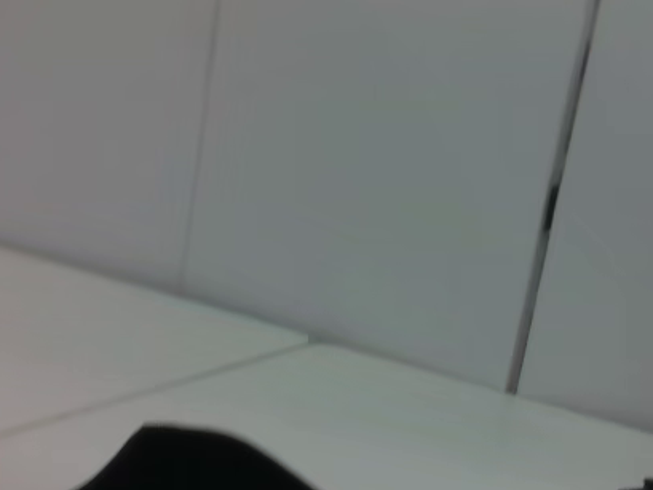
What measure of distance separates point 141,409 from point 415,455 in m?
0.195

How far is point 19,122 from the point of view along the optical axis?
3.661ft

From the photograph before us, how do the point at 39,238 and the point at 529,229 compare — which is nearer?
the point at 529,229

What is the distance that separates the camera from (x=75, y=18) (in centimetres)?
107.4

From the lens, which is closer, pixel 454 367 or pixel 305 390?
pixel 305 390

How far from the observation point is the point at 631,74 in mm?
831

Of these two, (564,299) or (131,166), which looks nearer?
(564,299)

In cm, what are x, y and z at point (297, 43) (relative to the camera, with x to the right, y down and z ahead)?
(-2.8, -19.7, 96.4)

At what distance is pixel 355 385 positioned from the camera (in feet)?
2.712

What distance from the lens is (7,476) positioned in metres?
0.533

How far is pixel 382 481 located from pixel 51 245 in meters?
0.620

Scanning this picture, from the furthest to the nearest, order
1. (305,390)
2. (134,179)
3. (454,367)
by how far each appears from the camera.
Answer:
(134,179), (454,367), (305,390)

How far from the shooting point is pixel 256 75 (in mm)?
985

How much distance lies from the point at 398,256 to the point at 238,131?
0.702ft

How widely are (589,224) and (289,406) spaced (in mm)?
314

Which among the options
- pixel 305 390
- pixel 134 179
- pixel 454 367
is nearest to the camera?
pixel 305 390

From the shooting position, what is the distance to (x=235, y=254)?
1.011m

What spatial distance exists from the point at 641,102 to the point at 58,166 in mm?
626

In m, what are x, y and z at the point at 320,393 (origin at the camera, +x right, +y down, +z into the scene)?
(-0.005, 0.121, 0.788)

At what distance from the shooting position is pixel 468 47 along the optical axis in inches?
35.03

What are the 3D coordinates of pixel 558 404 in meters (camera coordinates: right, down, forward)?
(0.208, 0.144, 0.865)

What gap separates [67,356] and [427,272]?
0.339 metres

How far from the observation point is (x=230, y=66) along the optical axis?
0.997m
